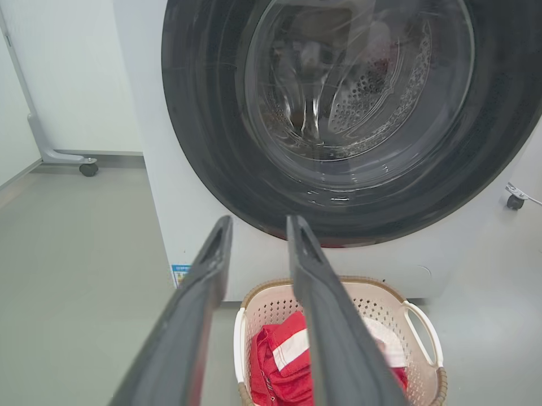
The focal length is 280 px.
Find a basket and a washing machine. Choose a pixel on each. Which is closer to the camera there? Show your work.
Basket: pixel (271, 303), depth ≈ 52.8 cm
Washing machine: pixel (341, 111), depth ≈ 41.6 cm
Comparison: 41.6 < 52.8
Answer: washing machine
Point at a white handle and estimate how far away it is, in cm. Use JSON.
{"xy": [436, 364], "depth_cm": 39.3}
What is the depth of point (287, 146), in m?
0.431
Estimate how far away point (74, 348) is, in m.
0.545
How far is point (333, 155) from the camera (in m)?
0.447
